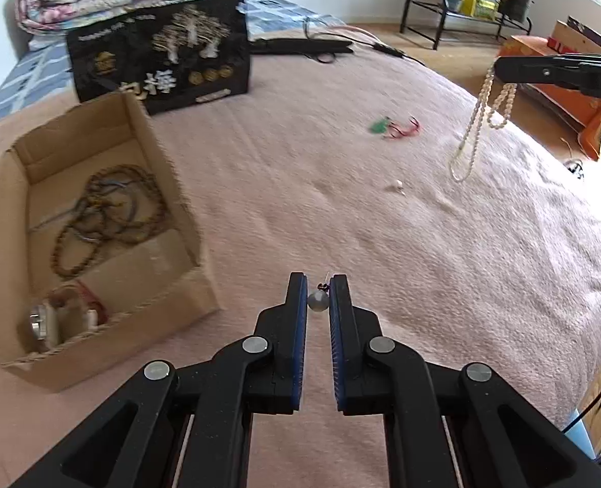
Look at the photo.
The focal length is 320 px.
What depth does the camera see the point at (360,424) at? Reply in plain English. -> The z-distance from the camera to the point at (360,424) is 17.8 cm.
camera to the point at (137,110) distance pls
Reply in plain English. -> The distance between the camera and the point at (137,110) comes out to 26.8 cm.
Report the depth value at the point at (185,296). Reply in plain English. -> The photo places the point at (185,296) at a depth of 17.0 cm.
